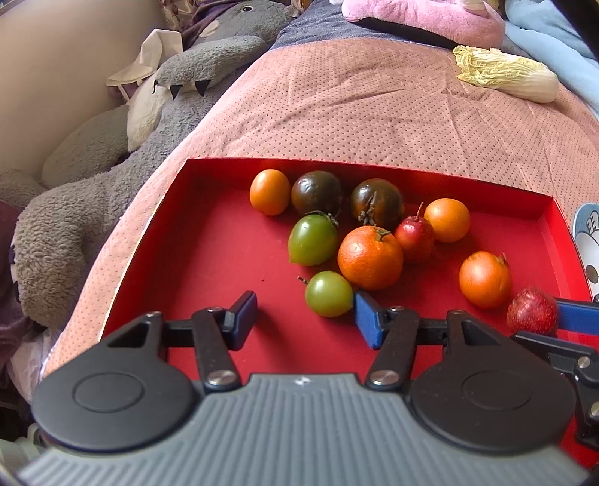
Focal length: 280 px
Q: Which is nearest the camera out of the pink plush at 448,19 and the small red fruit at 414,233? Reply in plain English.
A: In the comparison between the pink plush at 448,19 and the small red fruit at 414,233, the closer to the camera is the small red fruit.
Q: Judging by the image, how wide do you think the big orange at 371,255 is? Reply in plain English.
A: The breadth of the big orange at 371,255 is about 4.0cm.
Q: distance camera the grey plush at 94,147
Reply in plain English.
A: Seen from the camera, the grey plush at 94,147 lies at a depth of 63.8cm.
